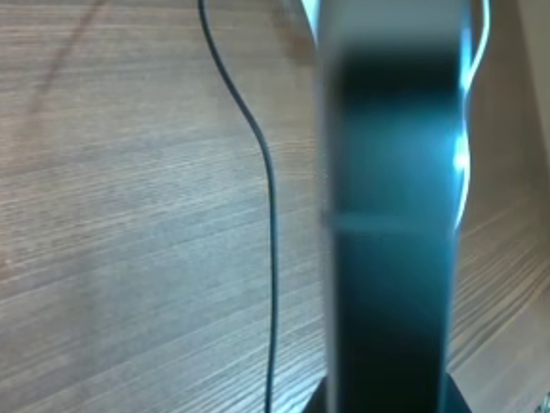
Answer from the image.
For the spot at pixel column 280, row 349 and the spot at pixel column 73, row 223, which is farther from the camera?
spot at pixel column 280, row 349
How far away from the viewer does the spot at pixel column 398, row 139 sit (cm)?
5.1
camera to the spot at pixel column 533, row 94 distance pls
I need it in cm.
88.1
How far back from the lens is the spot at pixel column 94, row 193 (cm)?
43.2
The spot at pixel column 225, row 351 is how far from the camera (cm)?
48.9
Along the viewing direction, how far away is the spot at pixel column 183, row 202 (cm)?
47.5
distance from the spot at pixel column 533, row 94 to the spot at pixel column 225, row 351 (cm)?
64.4
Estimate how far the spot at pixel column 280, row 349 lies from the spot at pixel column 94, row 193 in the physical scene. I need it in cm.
19.9
